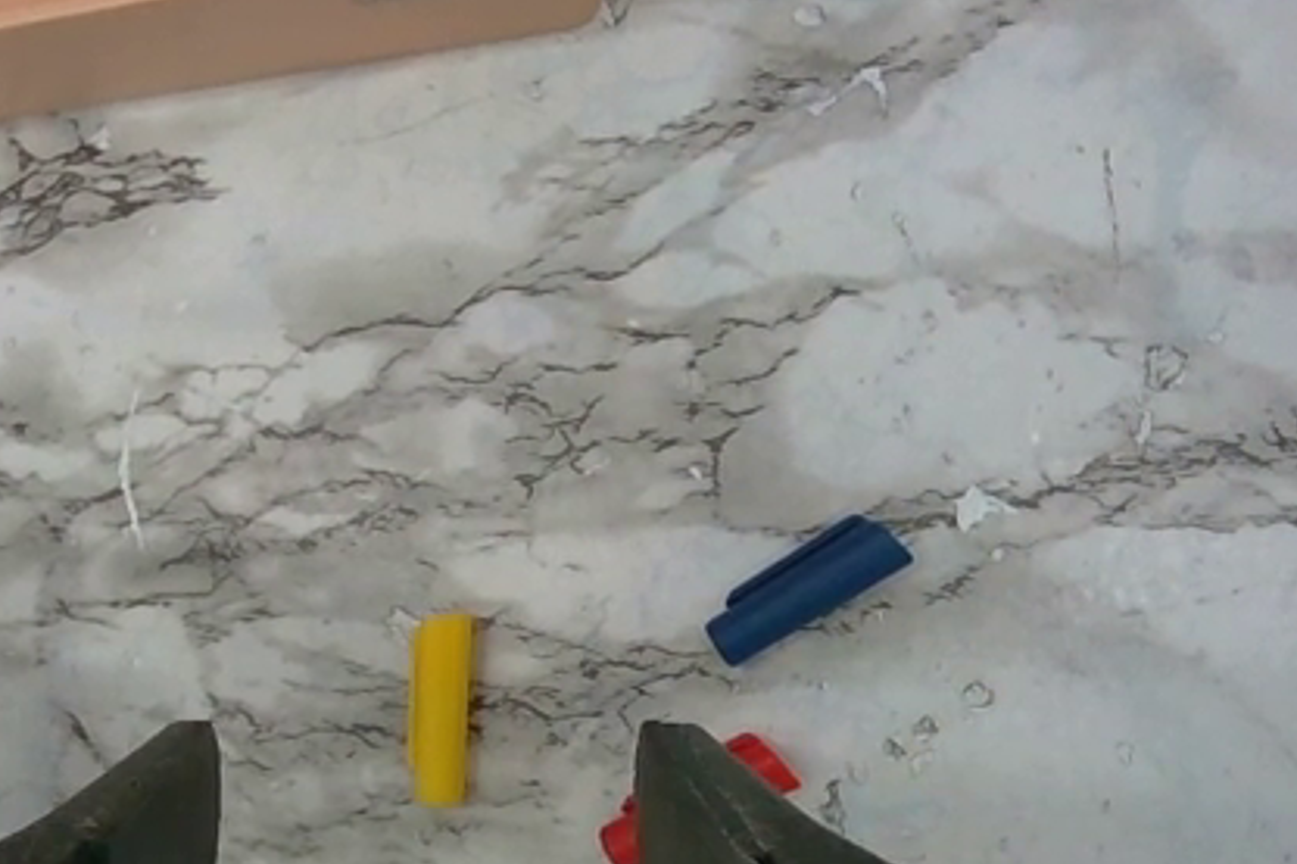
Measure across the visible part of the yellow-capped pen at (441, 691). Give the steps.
True size ≈ 4.0 cm
Opposite edges: (434, 802), (446, 616)
Apparent size = √((446 - 434)² + (802 - 616)²) = 186 px
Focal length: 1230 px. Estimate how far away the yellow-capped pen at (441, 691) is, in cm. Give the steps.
Depth = focal length · true size / apparent size = 1230 · 4.0 / 186 = 26.5 cm
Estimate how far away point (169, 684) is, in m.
0.296
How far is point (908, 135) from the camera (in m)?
0.248
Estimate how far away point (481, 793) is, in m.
0.272
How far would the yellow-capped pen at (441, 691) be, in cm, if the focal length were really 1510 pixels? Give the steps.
Depth = focal length · true size / apparent size = 1510 · 4.0 / 186 = 32.5 cm
